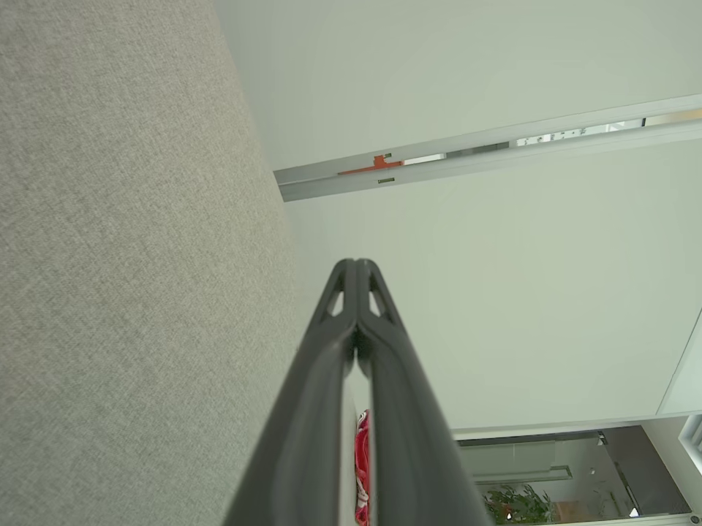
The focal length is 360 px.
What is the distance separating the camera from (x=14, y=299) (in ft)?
0.446

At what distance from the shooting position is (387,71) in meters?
0.629

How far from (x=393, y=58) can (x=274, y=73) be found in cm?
21.9

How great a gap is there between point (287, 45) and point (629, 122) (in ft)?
2.106

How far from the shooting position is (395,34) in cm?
59.4

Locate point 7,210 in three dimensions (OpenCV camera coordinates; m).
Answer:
(-0.138, -0.021, 0.135)

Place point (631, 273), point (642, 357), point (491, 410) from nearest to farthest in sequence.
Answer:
point (631, 273) < point (642, 357) < point (491, 410)

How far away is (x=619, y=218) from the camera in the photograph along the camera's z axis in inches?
30.03

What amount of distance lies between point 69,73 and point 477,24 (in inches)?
24.46

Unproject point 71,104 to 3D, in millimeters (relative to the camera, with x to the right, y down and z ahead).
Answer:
(-138, -79, 166)

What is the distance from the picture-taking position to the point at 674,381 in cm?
105.0

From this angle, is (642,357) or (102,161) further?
(642,357)

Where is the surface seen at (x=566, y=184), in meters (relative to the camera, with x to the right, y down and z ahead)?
(0.442, -0.162, 0.727)

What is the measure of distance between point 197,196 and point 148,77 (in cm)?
8.3

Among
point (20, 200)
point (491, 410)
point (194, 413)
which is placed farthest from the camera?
point (491, 410)

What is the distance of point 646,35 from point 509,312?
0.633m

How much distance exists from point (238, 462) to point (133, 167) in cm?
22.3

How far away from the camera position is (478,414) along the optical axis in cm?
119.4

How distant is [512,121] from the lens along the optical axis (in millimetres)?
666

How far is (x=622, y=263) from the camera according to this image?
0.824m

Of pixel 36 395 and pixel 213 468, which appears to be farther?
pixel 213 468

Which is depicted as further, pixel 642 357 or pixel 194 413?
pixel 642 357

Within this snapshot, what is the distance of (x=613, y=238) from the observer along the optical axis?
0.792 metres
